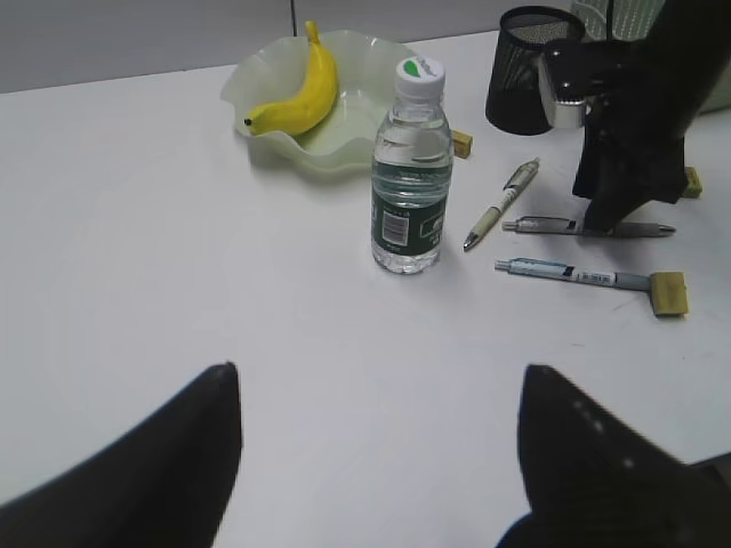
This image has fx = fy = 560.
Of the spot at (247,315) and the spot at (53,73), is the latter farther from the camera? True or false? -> true
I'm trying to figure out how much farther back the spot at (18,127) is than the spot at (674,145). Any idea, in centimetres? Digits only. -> 22.2
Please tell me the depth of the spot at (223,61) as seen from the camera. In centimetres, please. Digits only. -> 68.2
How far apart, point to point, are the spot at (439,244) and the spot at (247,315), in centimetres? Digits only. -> 16.3
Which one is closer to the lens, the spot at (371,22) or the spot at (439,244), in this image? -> spot at (439,244)
